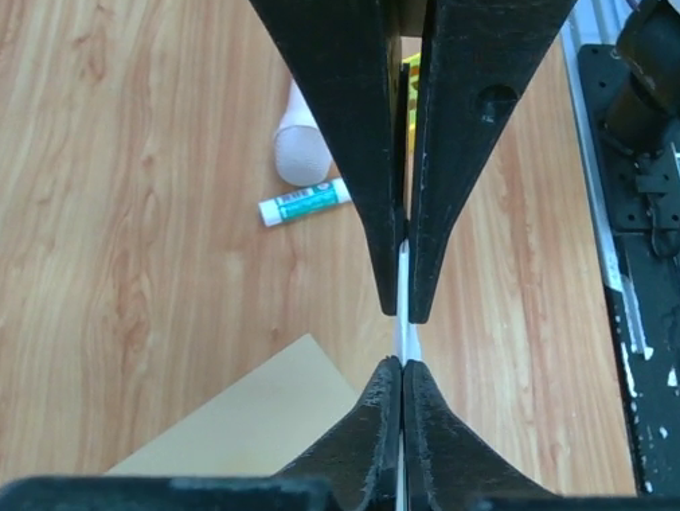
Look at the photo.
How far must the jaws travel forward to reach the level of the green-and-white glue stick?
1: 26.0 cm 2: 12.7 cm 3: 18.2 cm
1
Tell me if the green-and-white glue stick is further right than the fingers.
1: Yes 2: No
2
